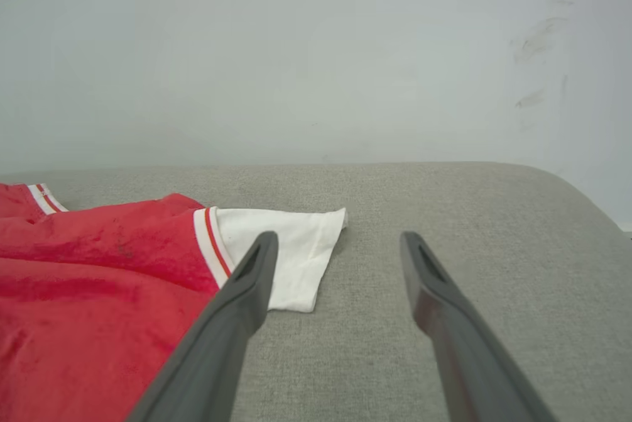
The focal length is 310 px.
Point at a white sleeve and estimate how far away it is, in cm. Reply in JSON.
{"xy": [306, 231], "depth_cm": 24.4}
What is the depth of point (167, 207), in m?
0.253
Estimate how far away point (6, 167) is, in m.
0.590
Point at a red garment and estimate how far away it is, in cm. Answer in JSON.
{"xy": [75, 291], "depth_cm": 21.5}
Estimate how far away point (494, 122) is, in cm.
53.5
